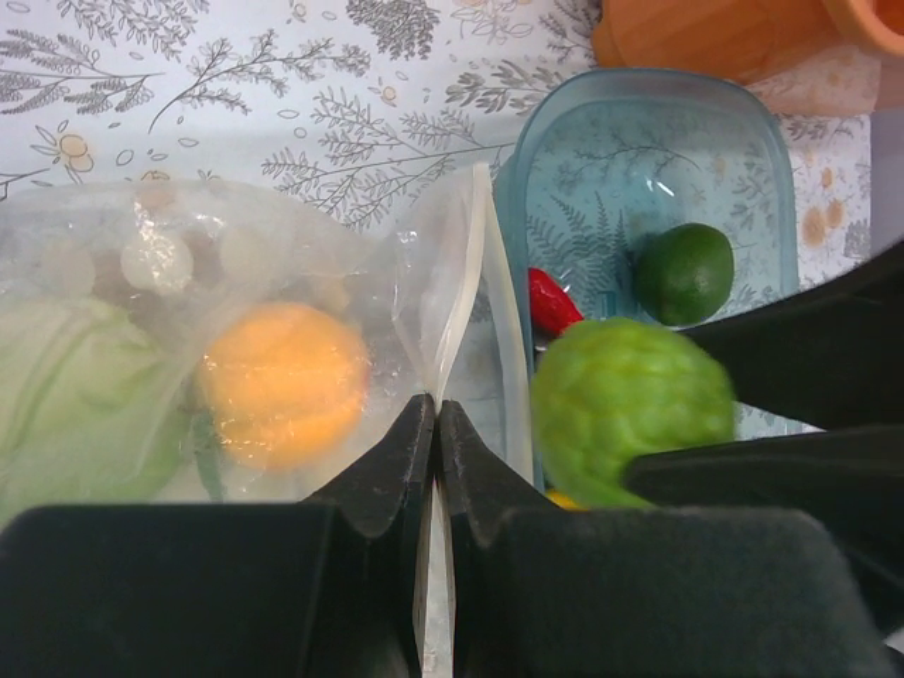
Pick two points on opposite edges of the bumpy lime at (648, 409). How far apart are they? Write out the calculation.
Physical span ≈ 6.7 cm
Opposite edges: (533, 415), (734, 406)
Apparent span = √((734 − 533)² + (415 − 406)²) = 201 px
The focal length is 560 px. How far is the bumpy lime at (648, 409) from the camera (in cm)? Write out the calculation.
Depth = focal length × physical span ÷ apparent span = 560 × 6.7 ÷ 201 = 18.7 cm
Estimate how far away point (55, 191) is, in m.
0.256
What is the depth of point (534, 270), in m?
0.356
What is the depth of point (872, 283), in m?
0.188
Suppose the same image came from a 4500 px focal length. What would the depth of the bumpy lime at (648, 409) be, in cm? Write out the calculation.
Depth = focal length × physical span ÷ apparent span = 4500 × 6.7 ÷ 201 = 150.0 cm
